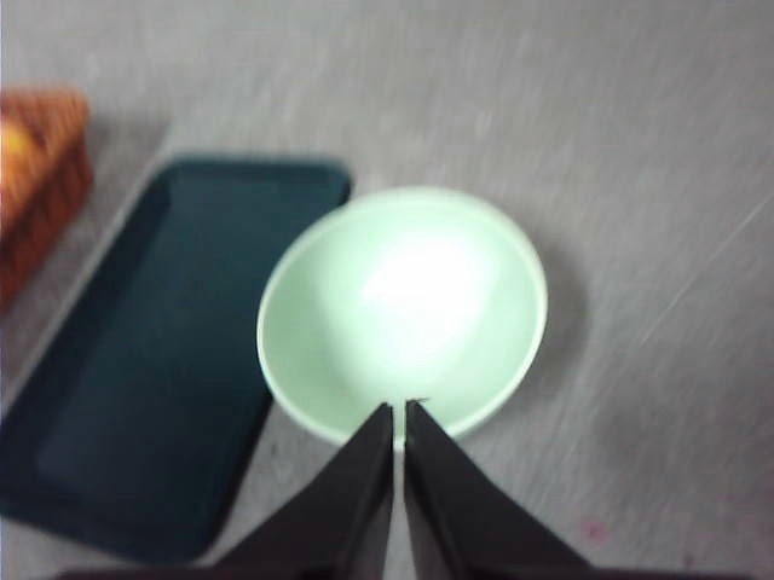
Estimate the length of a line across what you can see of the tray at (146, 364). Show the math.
True size ≈ 26.1 cm
Edge pixels: (87, 544), (231, 159)
Size in the image = √((231 − 87)² + (544 − 159)²) = 411 px
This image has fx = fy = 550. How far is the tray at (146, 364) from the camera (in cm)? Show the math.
Distance from the camera = focal length × true size ÷ size in the image = 550 × 26.1 ÷ 411 = 34.9 cm
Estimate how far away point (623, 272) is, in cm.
29.5
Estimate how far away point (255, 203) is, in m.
0.379
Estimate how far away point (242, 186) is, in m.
0.392
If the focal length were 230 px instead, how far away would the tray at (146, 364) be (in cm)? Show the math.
Distance from the camera = focal length × true size ÷ size in the image = 230 × 26.1 ÷ 411 = 14.6 cm
